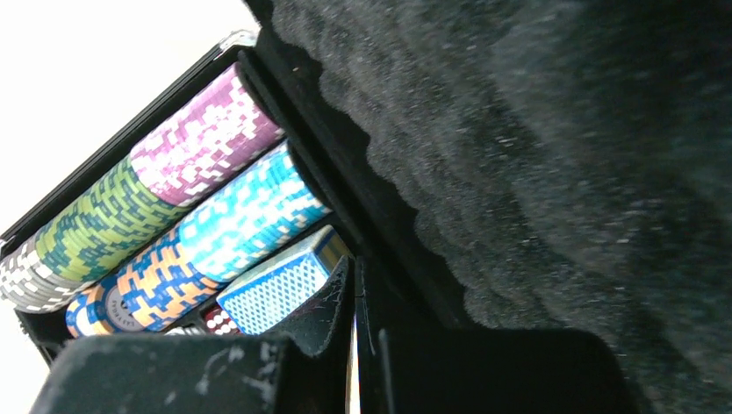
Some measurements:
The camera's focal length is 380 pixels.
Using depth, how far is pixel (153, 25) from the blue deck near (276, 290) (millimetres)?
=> Straight line: 136 millimetres.
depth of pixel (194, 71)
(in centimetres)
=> Somewhere near 18.2 centimetres.
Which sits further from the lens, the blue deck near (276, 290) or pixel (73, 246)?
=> The farther one is pixel (73, 246).
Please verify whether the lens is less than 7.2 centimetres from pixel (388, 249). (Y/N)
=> N
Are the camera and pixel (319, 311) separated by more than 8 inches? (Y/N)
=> N
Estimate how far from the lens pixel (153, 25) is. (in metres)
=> 0.177 metres from the camera.
